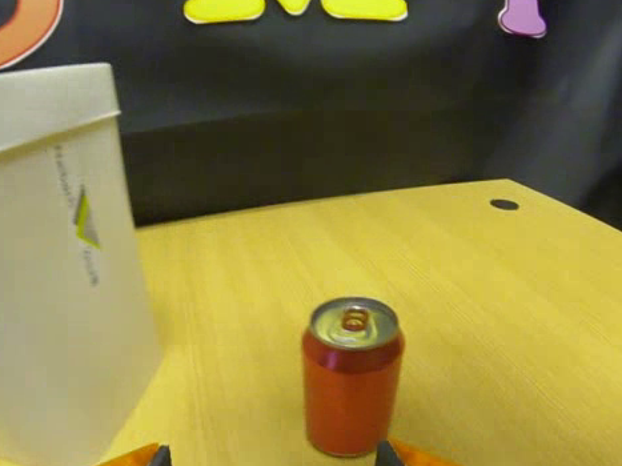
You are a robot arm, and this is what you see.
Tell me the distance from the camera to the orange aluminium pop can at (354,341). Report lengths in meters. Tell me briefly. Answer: About 0.229 m from the camera.
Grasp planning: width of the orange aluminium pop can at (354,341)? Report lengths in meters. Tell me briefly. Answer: Just about 0.055 m.
